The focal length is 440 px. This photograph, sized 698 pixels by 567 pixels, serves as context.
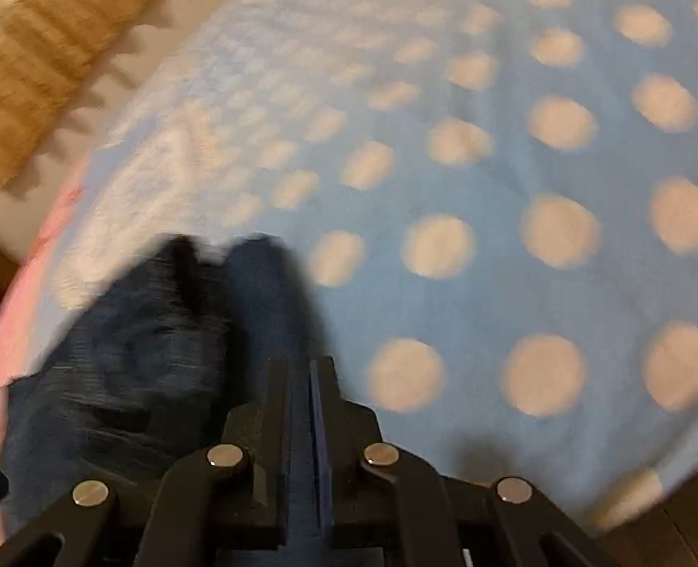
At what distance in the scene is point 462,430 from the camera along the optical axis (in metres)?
0.132

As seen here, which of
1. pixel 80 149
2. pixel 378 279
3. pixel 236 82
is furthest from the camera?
pixel 80 149

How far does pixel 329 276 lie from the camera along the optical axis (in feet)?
0.650

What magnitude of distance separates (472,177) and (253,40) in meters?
0.542

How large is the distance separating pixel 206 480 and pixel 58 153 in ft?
7.726

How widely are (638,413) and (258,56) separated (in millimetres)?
543

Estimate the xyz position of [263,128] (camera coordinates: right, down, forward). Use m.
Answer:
(-0.069, -0.129, 0.339)

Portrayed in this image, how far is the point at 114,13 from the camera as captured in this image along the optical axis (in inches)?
58.03

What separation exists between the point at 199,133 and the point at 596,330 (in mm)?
462

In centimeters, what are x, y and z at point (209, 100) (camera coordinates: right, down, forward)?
(-18.2, -24.4, 51.9)

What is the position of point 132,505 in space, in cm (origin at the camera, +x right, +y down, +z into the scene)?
(-3.8, 4.1, 6.4)

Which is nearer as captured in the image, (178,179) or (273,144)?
(273,144)

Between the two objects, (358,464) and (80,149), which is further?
(80,149)

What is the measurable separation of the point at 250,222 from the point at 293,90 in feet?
0.510

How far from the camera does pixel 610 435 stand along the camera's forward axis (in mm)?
105

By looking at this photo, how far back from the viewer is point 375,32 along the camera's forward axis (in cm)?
31.4

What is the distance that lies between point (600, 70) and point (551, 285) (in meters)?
0.107

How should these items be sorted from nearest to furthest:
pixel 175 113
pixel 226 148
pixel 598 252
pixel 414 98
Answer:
1. pixel 598 252
2. pixel 414 98
3. pixel 226 148
4. pixel 175 113

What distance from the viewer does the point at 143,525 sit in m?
0.061

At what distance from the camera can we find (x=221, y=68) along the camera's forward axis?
0.591m

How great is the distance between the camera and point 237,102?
0.434 meters

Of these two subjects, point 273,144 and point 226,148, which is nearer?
point 273,144

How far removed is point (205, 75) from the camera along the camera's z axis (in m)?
0.637
